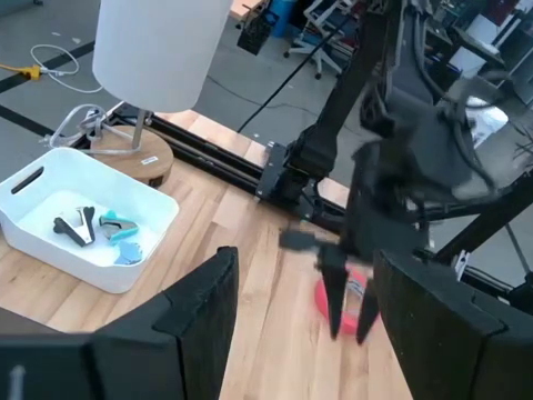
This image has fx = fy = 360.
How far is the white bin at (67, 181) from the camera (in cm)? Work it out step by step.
Actual size ≈ 15.2 cm
Edge pixels: (53, 264), (103, 165)
Size in pixels = √((103 - 53)² + (264 - 165)²) = 111 px
Depth = focal length × actual size / size in pixels = 360 × 15.2 / 111 = 49.3 cm
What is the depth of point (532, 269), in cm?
284.2
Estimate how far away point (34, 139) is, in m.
1.703
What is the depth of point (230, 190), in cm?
72.3
